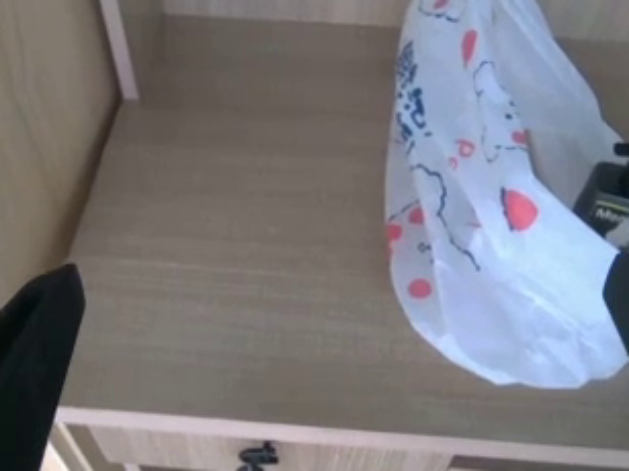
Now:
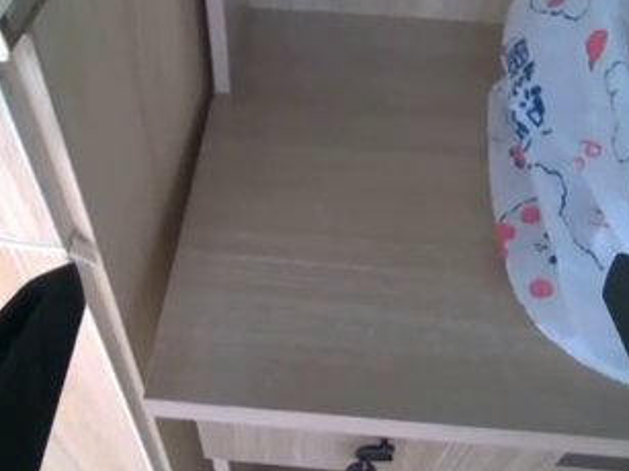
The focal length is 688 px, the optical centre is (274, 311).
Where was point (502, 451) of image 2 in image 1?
[392, 453]
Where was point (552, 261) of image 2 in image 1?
[431, 261]
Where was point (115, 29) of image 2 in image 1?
out of view
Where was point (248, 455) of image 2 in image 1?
[150, 459]
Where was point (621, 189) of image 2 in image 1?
[488, 188]
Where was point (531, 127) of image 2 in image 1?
[414, 129]
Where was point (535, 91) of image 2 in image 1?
[416, 93]
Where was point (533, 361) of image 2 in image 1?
[415, 362]
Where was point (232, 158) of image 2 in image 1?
[134, 164]
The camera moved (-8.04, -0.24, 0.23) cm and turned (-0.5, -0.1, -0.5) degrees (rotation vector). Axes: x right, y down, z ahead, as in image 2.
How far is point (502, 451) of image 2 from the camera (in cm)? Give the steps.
Same point in image 1: (392, 453)
Lens distortion: small
Corrected for the turn = (392, 453) rotated by (0.5, 0.1, 0.5) degrees = (392, 448)
Parallax in x = 392 - 502 = -110 px
Pixels from centre = 392 - 274 = 118 px
Depth = (focal length * move right - pixels from centre * move ahead) / parallax = (688 * (-8.04) - 118 * 0.23) / (-110) = (-5531.52 - 27.14) / (-110) = -5558.66 / (-110) = 50.5 cm
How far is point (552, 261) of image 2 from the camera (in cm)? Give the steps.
Same point in image 1: (431, 261)
Lens distortion: small
Corrected for the turn = (431, 261) rotated by (0.5, 0.1, 0.5) degrees = (433, 256)
Parallax in x = 433 - 552 = -119 px
Pixels from centre = 433 - 274 = 159 px
Depth = (focal length * move right - pixels from centre * move ahead) / parallax = (688 * (-8.04) - 159 * 0.23) / (-119) = (-5531.52 - 36.57) / (-119) = -5568.09 / (-119) = 46.8 cm
